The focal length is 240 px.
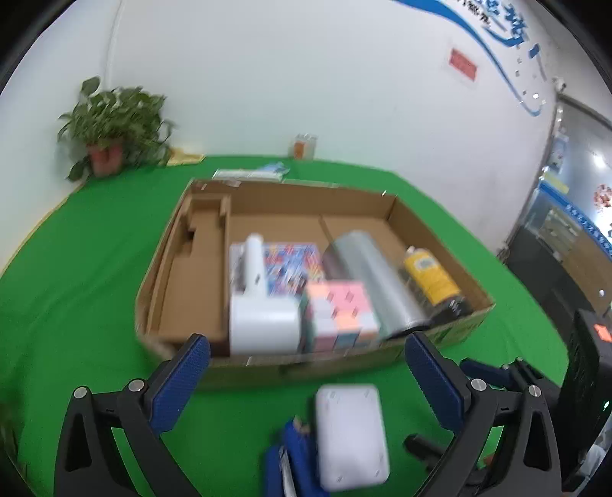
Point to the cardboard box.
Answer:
[306, 190]

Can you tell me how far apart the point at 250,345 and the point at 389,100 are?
113.6 cm

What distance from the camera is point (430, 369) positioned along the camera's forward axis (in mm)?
79

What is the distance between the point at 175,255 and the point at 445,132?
4.578 feet

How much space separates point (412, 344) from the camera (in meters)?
0.099

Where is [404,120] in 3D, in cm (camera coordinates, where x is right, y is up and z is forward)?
(48.2, 71.0, 91.3)

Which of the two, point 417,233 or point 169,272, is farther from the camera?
point 417,233

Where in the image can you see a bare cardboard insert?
(191, 275)

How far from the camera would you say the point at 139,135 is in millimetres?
562

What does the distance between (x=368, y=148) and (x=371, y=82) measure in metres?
0.331

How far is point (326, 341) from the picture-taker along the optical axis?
189mm

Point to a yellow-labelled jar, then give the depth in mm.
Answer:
(432, 279), 269 mm

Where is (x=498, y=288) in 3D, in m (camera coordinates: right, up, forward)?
(0.495, -0.058, 0.453)

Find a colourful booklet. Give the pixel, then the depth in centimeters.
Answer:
(290, 263), 32.3 centimeters

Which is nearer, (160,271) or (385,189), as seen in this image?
(160,271)

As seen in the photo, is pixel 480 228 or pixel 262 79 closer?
pixel 262 79

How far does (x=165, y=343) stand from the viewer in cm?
16.8

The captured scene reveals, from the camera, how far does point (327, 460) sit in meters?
0.154

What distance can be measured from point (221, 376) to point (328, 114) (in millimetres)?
1002

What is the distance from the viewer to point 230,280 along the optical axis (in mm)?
261

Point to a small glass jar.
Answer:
[304, 146]

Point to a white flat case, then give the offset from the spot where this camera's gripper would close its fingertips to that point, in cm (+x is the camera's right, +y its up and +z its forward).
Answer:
(350, 432), offset (4.2, -12.0, 4.6)

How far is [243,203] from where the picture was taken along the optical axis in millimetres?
458
